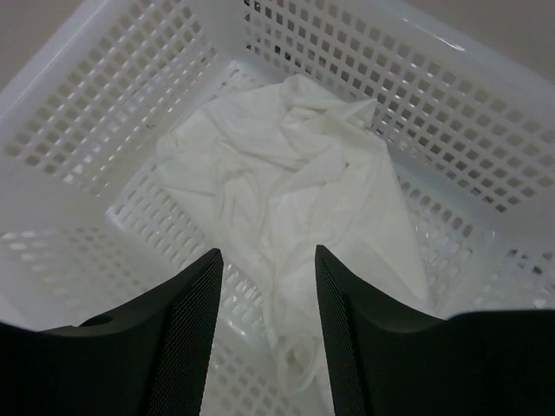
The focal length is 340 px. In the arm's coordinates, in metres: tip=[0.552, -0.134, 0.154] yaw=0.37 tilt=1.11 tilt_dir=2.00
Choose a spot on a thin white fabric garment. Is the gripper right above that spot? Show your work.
Thin white fabric garment: at (278, 168)
Going straight down, the gripper lands at: (291, 271)
Error right in the image ≈ -0.008 m
Error up in the image ≈ 0.081 m
Image right, in the arm's axes = (cos(yaw), sin(yaw)) = (cos(0.37), sin(0.37)) = (0.932, 0.362)
Image up, in the arm's axes = (-sin(yaw), cos(yaw)) = (-0.362, 0.932)
Move = error right · image right + error up · image up = -0.008 · (0.932, 0.362) + 0.081 · (-0.362, 0.932) = (-0.037, 0.073) m
New position = tip + move = (0.552, -0.134) + (-0.037, 0.073) = (0.515, -0.061) m
Distance to move = √((-0.037)² + 0.073²) = 0.082 m
Lined up (within 0.02 m)? 0.082 ≥ 0.02, so no
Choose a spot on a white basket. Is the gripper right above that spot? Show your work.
White basket: at (93, 233)
Going straight down, the gripper lands at: (291, 271)
Error right in the image ≈ -0.152 m
Error up in the image ≈ 0.031 m
Image right, in the arm's axes = (cos(yaw), sin(yaw)) = (cos(0.37), sin(0.37)) = (0.932, 0.362)
Image up, in the arm's axes = (-sin(yaw), cos(yaw)) = (-0.362, 0.932)
Move = error right · image right + error up · image up = -0.152 · (0.932, 0.362) + 0.031 · (-0.362, 0.932) = (-0.153, -0.026) m
New position = tip + move = (0.552, -0.134) + (-0.153, -0.026) = (0.399, -0.160) m
Distance to move = √((-0.153)² + (-0.026)²) = 0.155 m
Lined up (within 0.02 m)? 0.155 ≥ 0.02, so no
